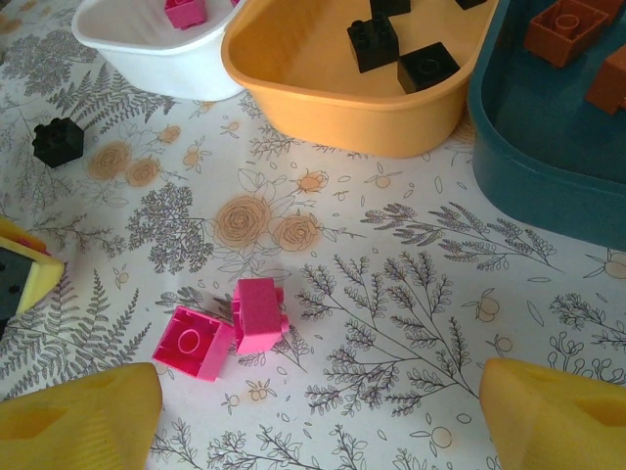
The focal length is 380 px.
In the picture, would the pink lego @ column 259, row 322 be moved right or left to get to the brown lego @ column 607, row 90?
Right
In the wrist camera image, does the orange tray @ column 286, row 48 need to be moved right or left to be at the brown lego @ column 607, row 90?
Right
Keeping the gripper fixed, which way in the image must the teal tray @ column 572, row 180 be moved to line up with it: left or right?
Left
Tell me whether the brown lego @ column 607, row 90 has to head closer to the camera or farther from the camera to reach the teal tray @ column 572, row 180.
Closer
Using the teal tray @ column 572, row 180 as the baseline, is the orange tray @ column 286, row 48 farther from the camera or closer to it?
Farther
